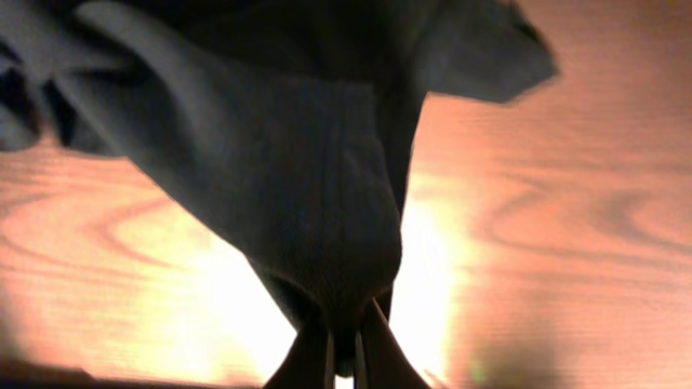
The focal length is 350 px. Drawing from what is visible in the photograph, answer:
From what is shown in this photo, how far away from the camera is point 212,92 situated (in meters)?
0.27

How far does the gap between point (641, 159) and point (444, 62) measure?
0.16m

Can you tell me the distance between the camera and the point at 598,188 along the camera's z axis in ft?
0.86

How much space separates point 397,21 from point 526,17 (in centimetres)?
8.7

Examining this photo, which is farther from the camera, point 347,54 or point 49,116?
point 49,116

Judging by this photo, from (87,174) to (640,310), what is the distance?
0.48m

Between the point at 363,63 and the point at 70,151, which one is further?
the point at 70,151

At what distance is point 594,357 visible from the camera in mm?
297

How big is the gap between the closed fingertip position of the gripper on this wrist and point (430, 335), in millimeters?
244

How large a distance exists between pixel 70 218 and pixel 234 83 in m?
0.20

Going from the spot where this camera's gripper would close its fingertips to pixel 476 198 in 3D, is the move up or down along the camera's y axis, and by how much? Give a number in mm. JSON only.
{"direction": "up", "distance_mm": 31}

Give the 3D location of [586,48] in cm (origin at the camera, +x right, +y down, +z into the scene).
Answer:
(16.7, -9.9, 23.8)

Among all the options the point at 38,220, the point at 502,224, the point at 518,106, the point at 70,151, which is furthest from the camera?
the point at 38,220

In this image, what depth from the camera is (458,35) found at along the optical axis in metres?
0.24

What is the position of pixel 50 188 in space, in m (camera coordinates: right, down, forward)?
(-0.260, -0.004, 0.308)

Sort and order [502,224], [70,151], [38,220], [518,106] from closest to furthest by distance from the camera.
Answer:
[518,106], [502,224], [70,151], [38,220]

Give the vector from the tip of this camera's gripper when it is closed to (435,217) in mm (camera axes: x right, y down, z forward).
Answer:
(74, -15, 185)

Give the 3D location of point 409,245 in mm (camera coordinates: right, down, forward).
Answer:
(55, 43, 288)

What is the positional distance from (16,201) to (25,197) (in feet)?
0.03

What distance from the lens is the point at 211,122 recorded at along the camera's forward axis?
10.66 inches

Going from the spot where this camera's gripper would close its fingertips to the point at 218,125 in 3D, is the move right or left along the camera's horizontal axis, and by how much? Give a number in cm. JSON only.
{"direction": "left", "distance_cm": 9.5}

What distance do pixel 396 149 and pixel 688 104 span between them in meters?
0.20

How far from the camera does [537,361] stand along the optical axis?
0.30 m

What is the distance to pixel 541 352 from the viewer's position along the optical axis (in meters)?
0.30

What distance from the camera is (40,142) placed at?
298mm

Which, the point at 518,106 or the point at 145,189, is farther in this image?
the point at 145,189

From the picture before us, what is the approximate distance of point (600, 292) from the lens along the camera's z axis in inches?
11.10
